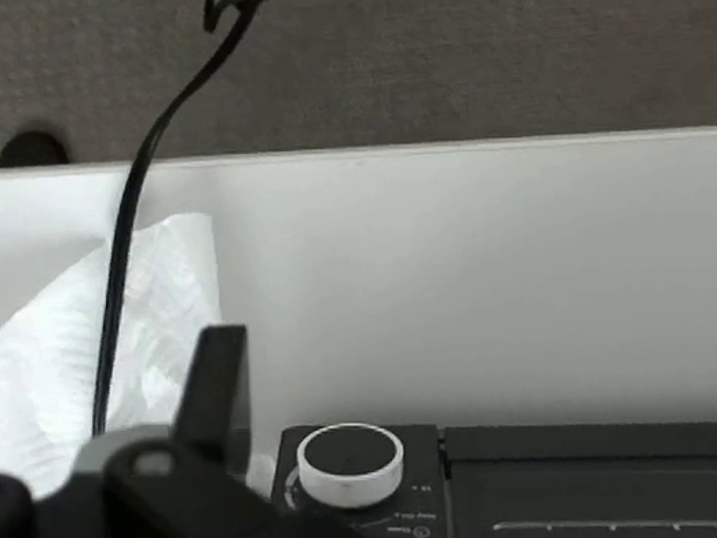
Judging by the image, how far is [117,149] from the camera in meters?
1.239

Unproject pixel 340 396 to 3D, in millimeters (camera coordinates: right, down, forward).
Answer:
(-9, 61, 483)

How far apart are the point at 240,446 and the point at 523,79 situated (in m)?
1.087

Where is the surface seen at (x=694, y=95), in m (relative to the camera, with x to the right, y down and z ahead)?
(0.386, -0.200, 1.171)

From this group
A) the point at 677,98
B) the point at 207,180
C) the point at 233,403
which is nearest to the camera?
the point at 233,403

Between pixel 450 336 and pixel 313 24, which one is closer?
pixel 450 336

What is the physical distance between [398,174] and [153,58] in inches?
32.53

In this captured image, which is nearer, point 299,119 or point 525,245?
point 525,245

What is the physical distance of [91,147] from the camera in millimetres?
1240

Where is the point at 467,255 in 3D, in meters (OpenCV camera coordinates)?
(0.049, -0.006, 0.458)

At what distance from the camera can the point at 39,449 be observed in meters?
0.480

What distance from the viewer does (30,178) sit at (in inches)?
17.90

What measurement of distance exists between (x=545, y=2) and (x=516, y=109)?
12.6 cm

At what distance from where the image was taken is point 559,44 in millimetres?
1163

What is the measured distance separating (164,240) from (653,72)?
873 mm

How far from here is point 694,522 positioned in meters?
0.385

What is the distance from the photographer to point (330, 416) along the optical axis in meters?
0.487

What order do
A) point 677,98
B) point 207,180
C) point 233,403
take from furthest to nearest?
point 677,98 > point 207,180 > point 233,403

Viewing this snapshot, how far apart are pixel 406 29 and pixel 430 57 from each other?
0.042 meters

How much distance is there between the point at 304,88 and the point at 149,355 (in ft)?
2.621

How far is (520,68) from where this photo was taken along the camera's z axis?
1.175m

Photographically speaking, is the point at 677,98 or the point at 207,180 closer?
the point at 207,180

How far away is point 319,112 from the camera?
1208 millimetres
